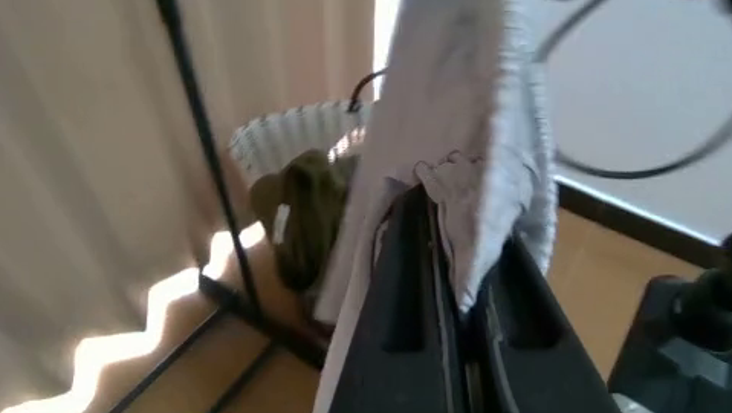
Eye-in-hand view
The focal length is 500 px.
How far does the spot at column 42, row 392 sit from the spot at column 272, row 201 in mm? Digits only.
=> 648
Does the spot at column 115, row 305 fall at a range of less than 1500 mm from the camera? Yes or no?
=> yes
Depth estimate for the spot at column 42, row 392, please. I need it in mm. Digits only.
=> 1008
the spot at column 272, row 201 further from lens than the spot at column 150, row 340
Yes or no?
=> no
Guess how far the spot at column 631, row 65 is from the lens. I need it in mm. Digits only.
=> 1176
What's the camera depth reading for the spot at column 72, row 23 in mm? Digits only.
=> 780
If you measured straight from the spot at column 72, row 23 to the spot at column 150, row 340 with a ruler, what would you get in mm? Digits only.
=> 677
